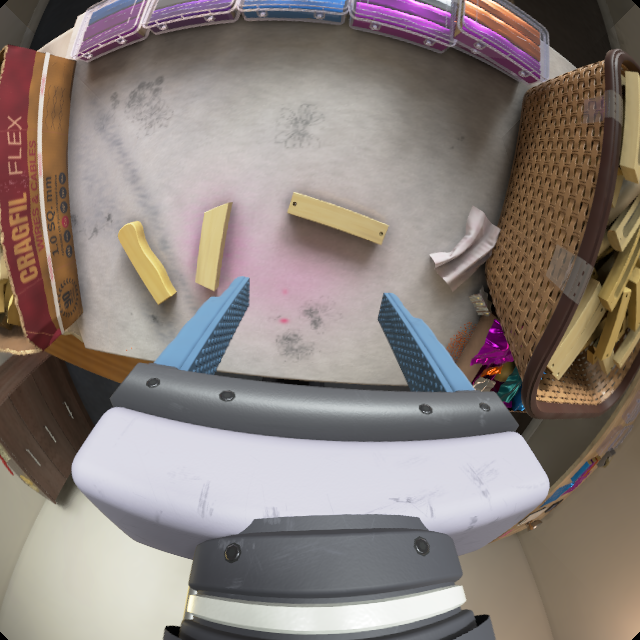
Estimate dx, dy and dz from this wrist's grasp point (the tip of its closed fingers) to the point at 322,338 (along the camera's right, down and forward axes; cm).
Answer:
(0.8, 5.1, 29.6)

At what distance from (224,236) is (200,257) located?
0.172 ft

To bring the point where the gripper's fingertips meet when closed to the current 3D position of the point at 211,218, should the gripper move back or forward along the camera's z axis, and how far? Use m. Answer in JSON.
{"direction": "forward", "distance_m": 0.169}

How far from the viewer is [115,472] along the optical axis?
0.129 ft

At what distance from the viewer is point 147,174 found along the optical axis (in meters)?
0.35

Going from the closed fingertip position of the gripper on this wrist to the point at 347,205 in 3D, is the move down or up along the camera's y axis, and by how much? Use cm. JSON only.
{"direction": "up", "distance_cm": 16.4}

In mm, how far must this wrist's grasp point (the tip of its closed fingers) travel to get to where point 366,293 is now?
273

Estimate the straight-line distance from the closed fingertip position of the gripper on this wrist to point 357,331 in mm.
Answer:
303

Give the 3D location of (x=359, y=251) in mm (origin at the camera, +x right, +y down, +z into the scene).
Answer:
(65, -113, 432)

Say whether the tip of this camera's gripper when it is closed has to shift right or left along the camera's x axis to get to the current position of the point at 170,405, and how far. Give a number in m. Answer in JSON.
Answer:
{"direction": "left", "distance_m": 0.037}

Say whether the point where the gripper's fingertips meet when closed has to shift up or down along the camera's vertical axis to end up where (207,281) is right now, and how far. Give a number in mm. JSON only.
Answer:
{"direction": "up", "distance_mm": 48}

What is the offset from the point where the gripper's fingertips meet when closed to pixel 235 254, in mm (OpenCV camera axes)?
(-139, -93, 220)

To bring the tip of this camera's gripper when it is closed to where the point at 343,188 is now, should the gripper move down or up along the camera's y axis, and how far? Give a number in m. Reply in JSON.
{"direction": "up", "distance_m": 0.189}

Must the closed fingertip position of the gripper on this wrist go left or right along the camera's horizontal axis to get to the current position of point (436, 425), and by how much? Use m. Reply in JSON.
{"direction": "right", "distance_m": 0.037}

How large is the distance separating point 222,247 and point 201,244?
0.117ft

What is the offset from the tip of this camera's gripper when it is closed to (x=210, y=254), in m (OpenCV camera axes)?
(-0.174, -0.089, 0.194)

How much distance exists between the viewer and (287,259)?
436 millimetres

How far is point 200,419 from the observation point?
6.1cm

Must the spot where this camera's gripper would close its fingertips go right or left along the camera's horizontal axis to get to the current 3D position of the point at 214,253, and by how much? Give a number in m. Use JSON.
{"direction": "left", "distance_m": 0.166}

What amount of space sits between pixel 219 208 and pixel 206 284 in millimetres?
129
